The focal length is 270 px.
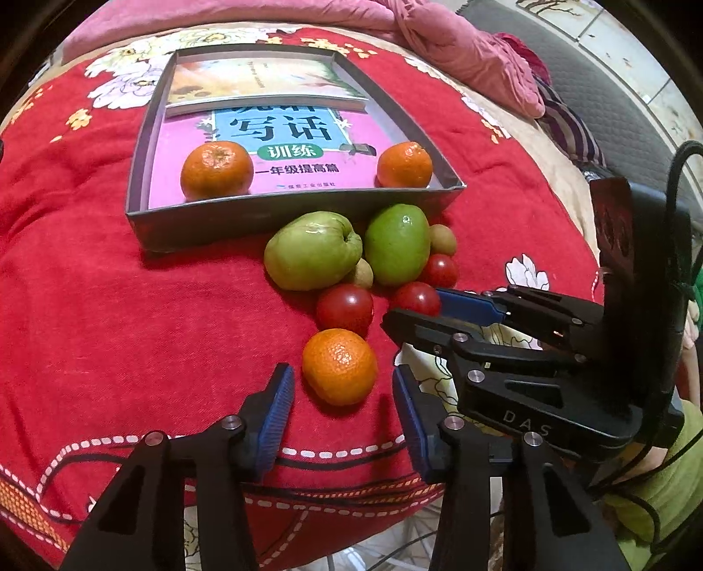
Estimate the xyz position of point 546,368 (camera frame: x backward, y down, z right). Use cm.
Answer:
(-9.2, 3.0, 8.8)

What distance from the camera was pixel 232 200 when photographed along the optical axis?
112 mm

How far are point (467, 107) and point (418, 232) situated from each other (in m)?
0.384

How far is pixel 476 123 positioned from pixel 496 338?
353 mm

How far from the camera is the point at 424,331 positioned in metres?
0.134

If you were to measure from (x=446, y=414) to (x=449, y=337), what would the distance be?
53mm

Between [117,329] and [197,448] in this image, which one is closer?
[197,448]

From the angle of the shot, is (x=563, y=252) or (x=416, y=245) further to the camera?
(x=563, y=252)

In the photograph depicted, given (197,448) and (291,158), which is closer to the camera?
(197,448)

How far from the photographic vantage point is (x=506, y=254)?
0.214 meters

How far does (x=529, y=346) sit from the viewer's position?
0.617 feet

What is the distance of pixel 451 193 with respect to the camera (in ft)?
0.579

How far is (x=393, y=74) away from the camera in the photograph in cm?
30.7

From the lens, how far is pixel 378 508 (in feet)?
0.404

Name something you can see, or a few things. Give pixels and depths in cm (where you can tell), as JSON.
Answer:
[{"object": "pink book", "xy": [175, 145], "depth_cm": 14.9}, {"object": "red floral bedspread", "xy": [110, 307]}, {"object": "loose mandarin", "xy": [339, 366], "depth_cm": 11.5}, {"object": "shallow grey box", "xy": [281, 219], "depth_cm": 14.2}]

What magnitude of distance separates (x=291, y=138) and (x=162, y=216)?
13.0 centimetres

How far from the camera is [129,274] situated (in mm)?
109

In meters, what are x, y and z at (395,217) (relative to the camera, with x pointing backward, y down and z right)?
(-0.154, -0.049, 0.029)
